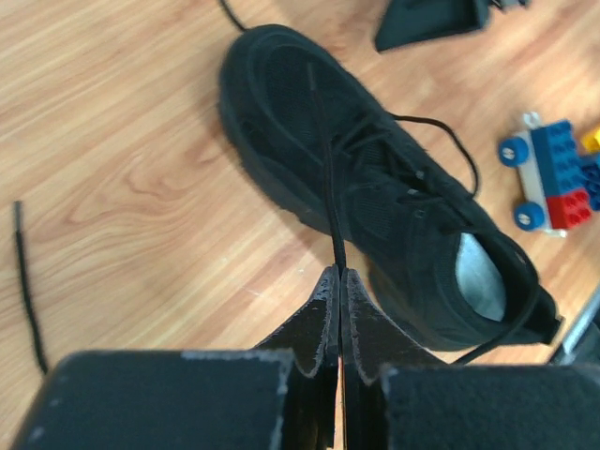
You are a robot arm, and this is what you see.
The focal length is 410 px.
<question>Does point column 359, row 166 lie beyond 29 centimeters of the camera?
a. Yes b. No</question>
<answer>b</answer>
<question>Which is further into the scene, point column 421, row 87 or point column 360, row 343?
a. point column 421, row 87 b. point column 360, row 343</question>
<answer>a</answer>
<question>Give me the range from the camera to point column 50, row 267.
a. 14.7 centimeters b. 25.8 centimeters</question>
<answer>b</answer>
<question>what is distance between point column 359, row 166 and point column 9, row 425
a. 43.7 centimeters b. 25.1 centimeters</question>
<answer>b</answer>
<question>Where along the depth axis is point column 226, row 36, counting from the camera?
a. 29.2 centimeters b. 60.7 centimeters</question>
<answer>a</answer>
<question>What's the as-the-crow-flies distance from point column 50, row 267 to point column 490, row 112?
a. 6.3 centimeters b. 37.2 centimeters c. 20.6 centimeters d. 11.4 centimeters</question>
<answer>b</answer>
<question>distance camera point column 9, row 425
a. 25.0 centimeters b. 43.8 centimeters</question>
<answer>a</answer>
<question>How far does point column 490, row 112 lie from the point of view of this shot?
a. 36.8 centimeters b. 51.7 centimeters</question>
<answer>a</answer>
